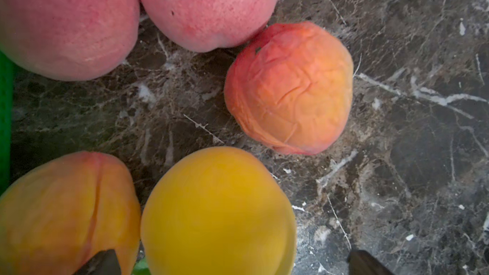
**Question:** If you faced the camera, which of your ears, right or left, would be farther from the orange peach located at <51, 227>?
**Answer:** left

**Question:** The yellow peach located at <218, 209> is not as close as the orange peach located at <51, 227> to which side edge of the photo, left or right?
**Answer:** left

